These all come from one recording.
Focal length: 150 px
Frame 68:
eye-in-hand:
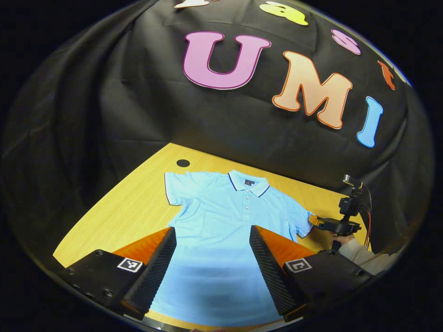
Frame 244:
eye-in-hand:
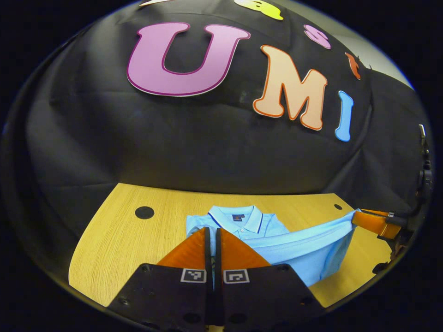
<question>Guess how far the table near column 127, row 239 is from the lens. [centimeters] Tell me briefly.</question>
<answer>Roughly 22.3 centimeters.</answer>
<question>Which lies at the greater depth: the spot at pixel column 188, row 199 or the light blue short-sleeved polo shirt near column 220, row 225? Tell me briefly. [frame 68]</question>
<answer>The spot at pixel column 188, row 199, by depth.</answer>
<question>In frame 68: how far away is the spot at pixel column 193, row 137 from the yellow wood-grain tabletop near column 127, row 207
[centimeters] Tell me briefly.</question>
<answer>Approximately 42.1 centimeters.</answer>
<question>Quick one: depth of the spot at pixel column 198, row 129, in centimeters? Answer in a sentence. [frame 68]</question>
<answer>I'd say 59.0 centimeters.</answer>
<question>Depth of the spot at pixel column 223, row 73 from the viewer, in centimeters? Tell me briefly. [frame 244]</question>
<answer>Roughly 31.1 centimeters.</answer>
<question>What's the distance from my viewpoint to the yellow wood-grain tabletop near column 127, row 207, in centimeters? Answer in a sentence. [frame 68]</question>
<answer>I'd say 31.9 centimeters.</answer>
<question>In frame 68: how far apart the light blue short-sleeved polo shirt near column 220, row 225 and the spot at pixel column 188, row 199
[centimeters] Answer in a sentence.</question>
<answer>It's about 12.8 centimeters.</answer>
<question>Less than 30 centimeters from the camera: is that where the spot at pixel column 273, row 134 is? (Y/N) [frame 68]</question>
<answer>N</answer>
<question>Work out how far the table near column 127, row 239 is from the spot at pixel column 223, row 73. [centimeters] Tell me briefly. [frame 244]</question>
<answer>approx 49.4 centimeters</answer>
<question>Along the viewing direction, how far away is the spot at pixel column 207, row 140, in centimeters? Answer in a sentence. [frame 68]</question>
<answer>It's roughly 61.6 centimeters from the lens.</answer>
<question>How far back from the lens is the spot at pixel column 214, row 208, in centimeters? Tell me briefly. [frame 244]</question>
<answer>Maybe 41.2 centimeters.</answer>
